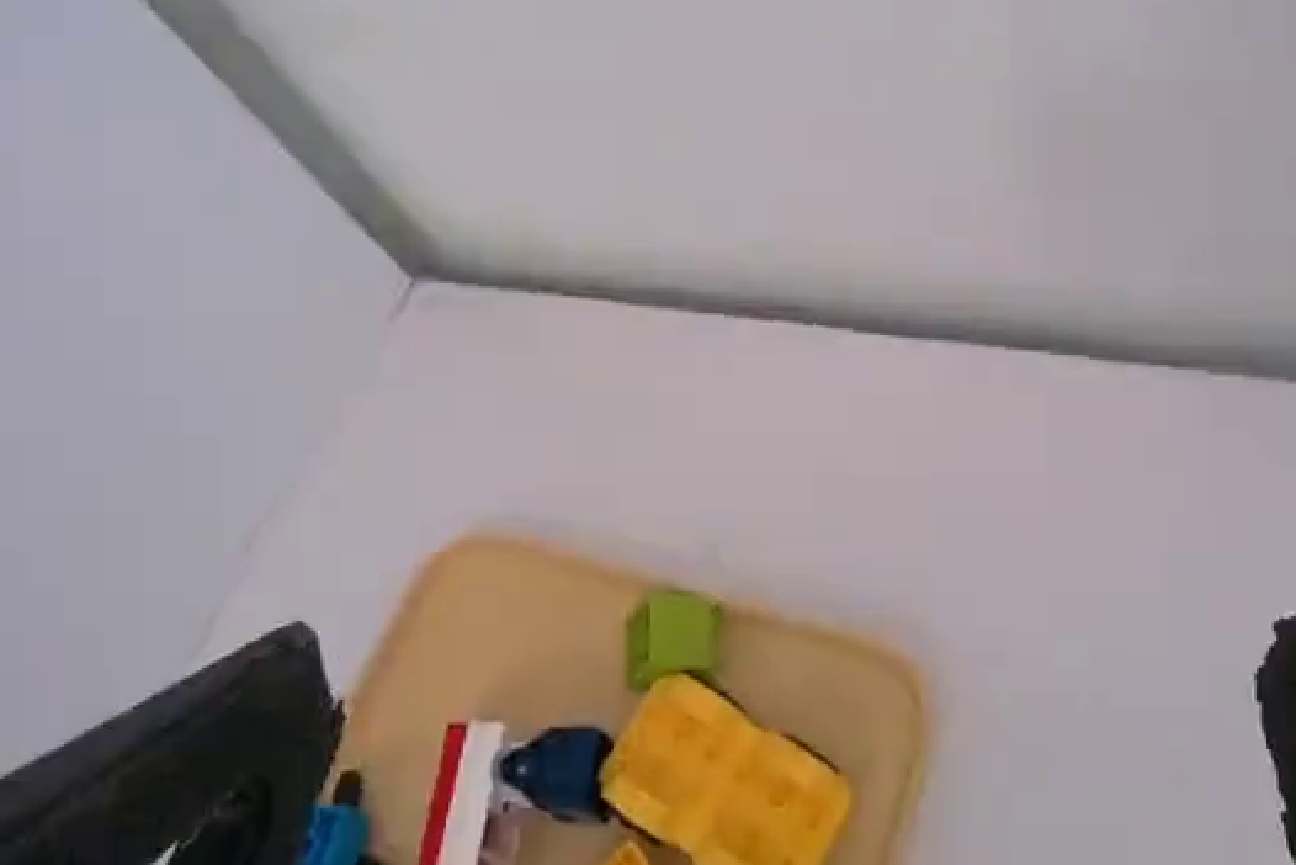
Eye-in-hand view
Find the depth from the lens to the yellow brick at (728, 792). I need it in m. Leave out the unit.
0.37
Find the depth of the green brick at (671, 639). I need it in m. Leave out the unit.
0.42
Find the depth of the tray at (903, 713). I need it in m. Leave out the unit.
0.39
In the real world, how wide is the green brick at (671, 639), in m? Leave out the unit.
0.04
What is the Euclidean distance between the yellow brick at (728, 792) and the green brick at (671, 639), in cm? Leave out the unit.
7
